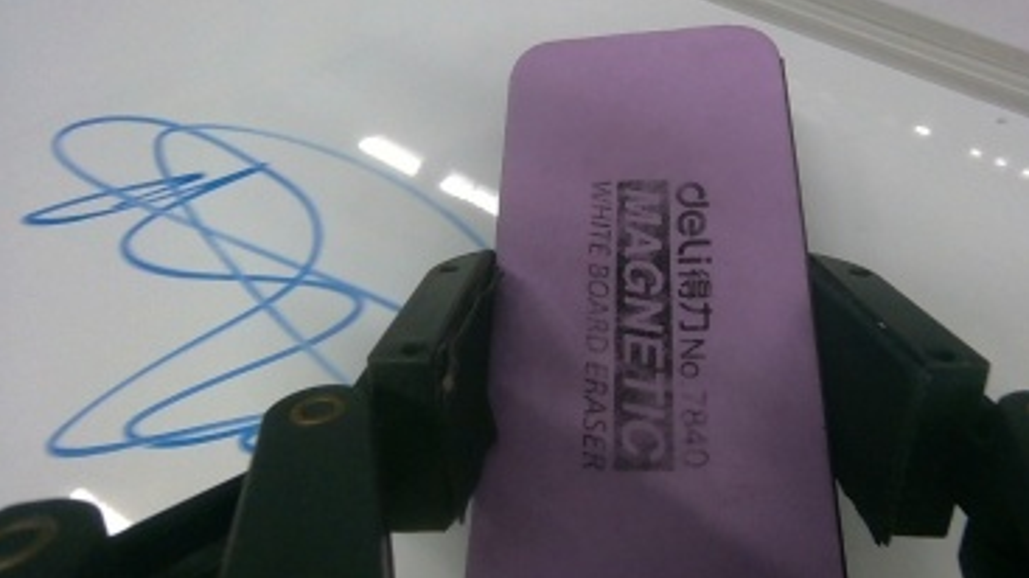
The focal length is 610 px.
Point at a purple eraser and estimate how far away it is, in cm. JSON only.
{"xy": [654, 498], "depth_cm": 7.6}
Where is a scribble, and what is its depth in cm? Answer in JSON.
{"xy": [166, 200], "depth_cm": 13.9}
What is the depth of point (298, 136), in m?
0.145
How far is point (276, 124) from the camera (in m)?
0.147
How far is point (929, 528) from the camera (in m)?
0.071
